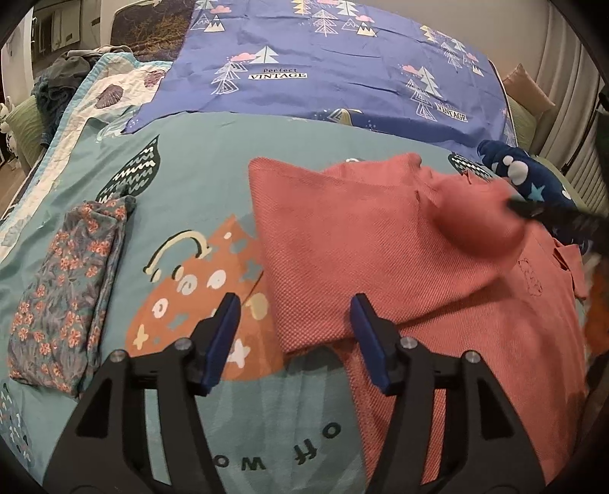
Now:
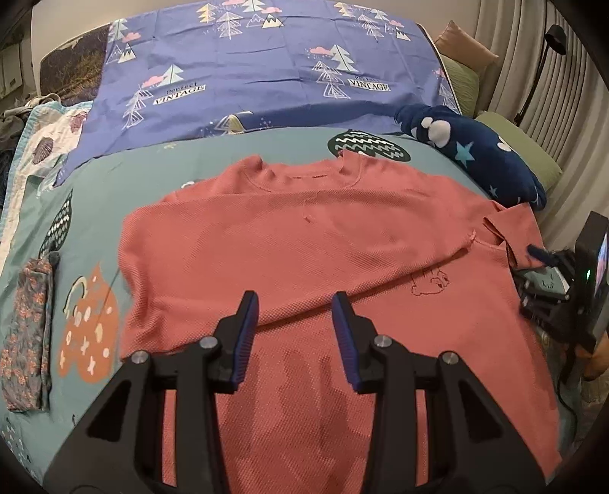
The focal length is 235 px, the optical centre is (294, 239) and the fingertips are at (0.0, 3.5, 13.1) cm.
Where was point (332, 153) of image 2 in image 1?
[457, 170]
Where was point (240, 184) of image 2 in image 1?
[411, 176]
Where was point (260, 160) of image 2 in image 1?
[419, 158]
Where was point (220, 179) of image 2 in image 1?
[388, 165]
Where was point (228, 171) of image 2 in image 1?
[397, 160]
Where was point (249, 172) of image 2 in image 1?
[414, 167]
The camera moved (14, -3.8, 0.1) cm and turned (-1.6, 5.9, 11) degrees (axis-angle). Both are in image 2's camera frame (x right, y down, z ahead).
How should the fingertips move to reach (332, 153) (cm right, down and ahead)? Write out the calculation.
In image 1: (457, 170)
Lens distortion: too large to triangulate
Depth by eye ~ 30.4 cm
Right of the camera ~ 5.2 cm
Down from the camera ~ -11.9 cm
Offset = (right, down, depth) - fingertips = (5.2, -11.9, 30.4) - (0.0, 3.5, 13.1) = (5.2, -15.4, 17.3) cm
Between the fingers? no
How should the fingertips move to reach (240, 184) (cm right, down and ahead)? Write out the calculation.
In image 1: (411, 176)
Lens distortion: too large to triangulate
Depth by eye ~ 22.9 cm
Right of the camera ~ -5.4 cm
Down from the camera ~ -5.6 cm
Offset = (right, down, depth) - fingertips = (-5.4, -5.6, 22.9) - (0.0, 3.5, 13.1) = (-5.4, -9.1, 9.8) cm
Between the fingers? no
